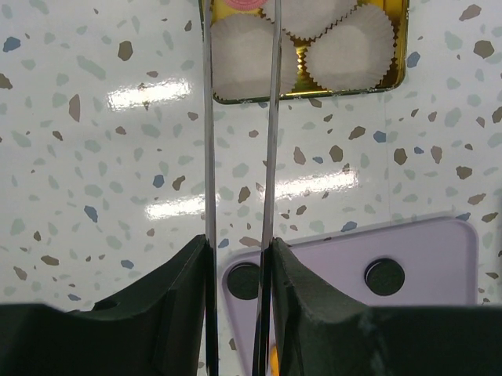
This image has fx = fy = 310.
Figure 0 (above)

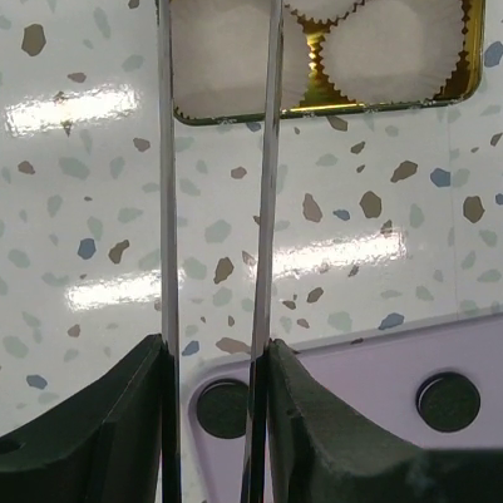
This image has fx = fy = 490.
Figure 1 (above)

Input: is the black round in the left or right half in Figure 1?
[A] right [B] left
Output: [A] right
